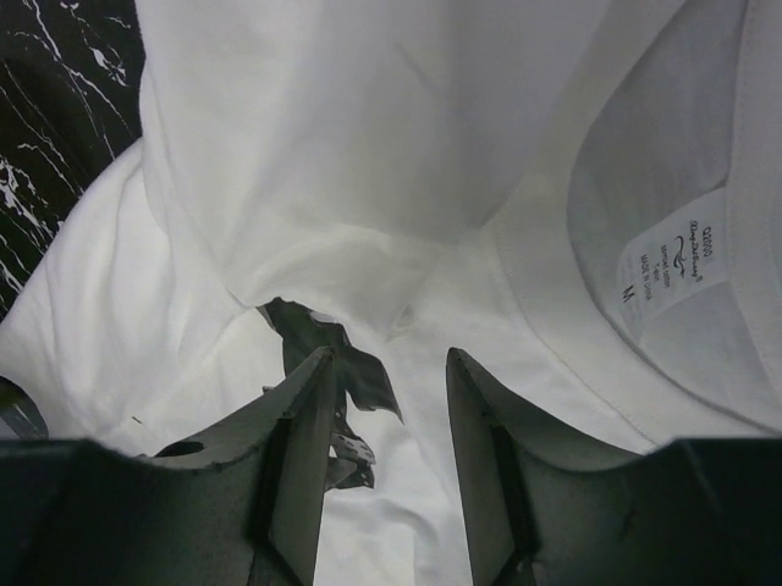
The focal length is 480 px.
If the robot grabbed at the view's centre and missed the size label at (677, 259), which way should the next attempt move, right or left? right
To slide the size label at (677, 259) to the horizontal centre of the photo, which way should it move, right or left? left
